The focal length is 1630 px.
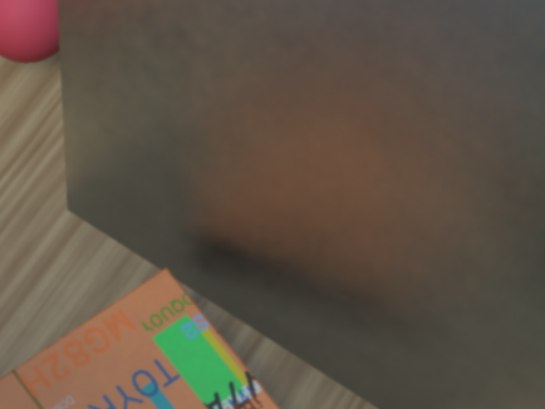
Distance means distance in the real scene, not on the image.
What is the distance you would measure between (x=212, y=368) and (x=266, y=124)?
0.106m

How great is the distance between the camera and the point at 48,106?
1.818ft

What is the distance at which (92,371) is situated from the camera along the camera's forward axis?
486 millimetres

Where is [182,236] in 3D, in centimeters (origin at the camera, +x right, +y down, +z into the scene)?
(-2.7, 1.0, 50.0)

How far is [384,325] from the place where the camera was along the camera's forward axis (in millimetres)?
466

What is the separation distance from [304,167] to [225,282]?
0.328 ft

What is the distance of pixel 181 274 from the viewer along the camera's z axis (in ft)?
1.721

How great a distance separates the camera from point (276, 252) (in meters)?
0.469

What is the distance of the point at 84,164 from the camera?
19.68 inches

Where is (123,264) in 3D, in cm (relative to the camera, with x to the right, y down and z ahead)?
(-4.8, 1.9, 53.2)

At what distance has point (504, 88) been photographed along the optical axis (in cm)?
34.0

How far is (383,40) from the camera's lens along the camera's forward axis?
351mm

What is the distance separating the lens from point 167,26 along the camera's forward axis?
40.2cm

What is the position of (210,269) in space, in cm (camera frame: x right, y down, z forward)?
(-1.9, 2.0, 50.7)
